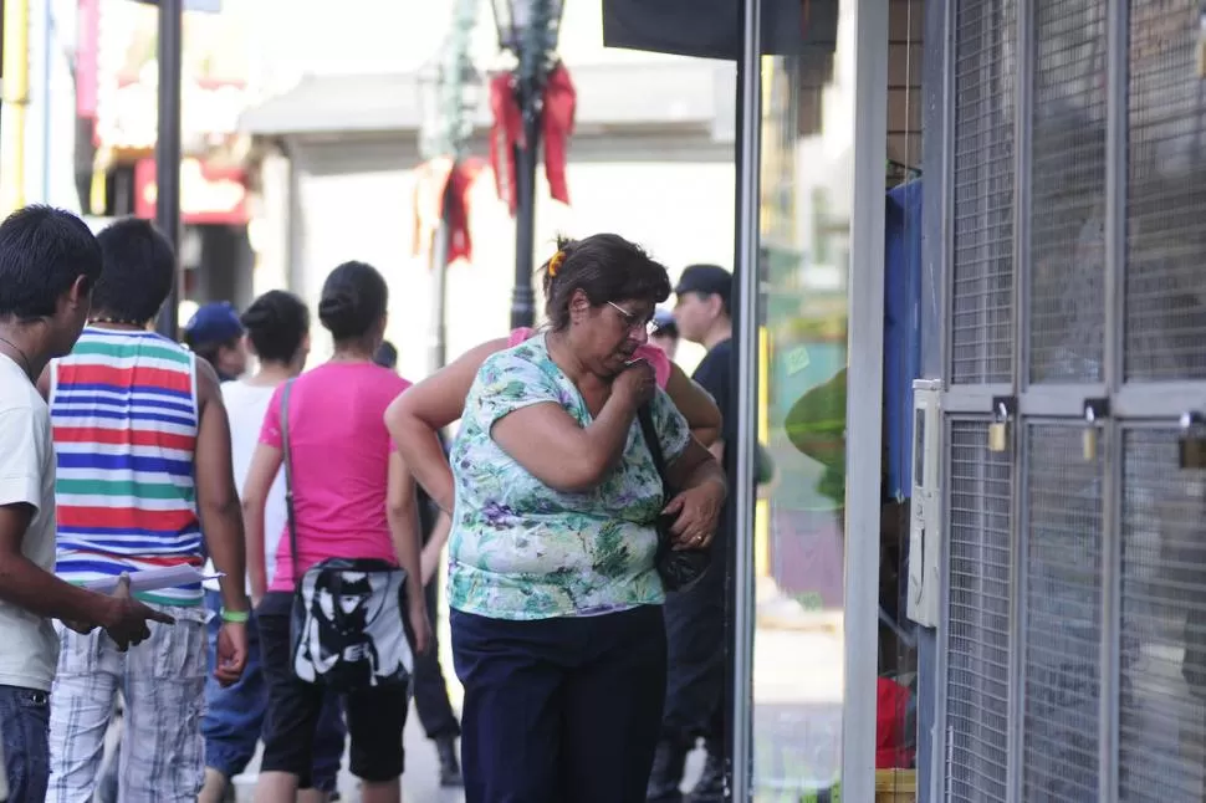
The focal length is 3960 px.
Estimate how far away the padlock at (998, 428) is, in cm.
726.6
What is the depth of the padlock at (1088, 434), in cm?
641.0
